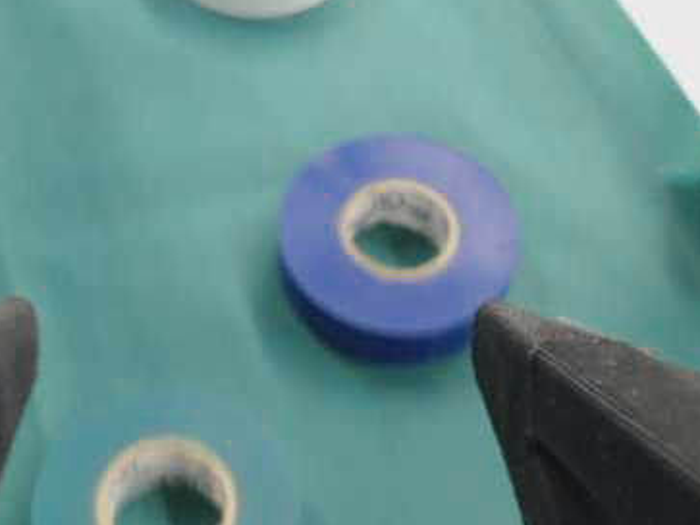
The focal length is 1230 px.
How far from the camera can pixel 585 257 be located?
15.96 inches

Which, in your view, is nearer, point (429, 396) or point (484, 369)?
point (484, 369)

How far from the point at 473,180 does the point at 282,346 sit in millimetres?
82

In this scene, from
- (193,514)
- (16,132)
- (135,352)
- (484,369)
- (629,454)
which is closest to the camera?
(629,454)

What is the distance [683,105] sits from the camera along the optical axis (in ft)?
1.447

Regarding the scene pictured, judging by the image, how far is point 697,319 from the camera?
1.297 ft

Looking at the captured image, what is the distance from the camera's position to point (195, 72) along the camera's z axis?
0.439 metres

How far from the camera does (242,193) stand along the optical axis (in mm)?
410

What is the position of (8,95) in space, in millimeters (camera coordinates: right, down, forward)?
(-120, -59, 425)

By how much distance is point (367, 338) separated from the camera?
367mm

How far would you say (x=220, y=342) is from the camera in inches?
14.79

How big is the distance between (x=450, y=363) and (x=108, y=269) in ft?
0.365

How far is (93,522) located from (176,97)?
16.9 cm

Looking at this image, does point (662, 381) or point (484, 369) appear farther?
point (484, 369)

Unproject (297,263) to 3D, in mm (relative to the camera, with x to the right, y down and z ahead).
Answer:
(-16, 0, 373)

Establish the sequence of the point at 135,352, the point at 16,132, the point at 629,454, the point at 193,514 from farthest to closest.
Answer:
the point at 16,132 → the point at 135,352 → the point at 193,514 → the point at 629,454

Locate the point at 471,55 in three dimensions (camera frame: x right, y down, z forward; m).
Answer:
(0.044, -0.076, 0.455)

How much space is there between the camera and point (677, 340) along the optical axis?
390mm

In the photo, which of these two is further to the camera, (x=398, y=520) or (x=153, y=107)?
(x=153, y=107)

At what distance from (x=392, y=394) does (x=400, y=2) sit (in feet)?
0.555

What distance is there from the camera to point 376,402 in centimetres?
36.9

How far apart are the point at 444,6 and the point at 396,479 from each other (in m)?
0.197

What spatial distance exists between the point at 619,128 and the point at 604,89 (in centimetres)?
1.8
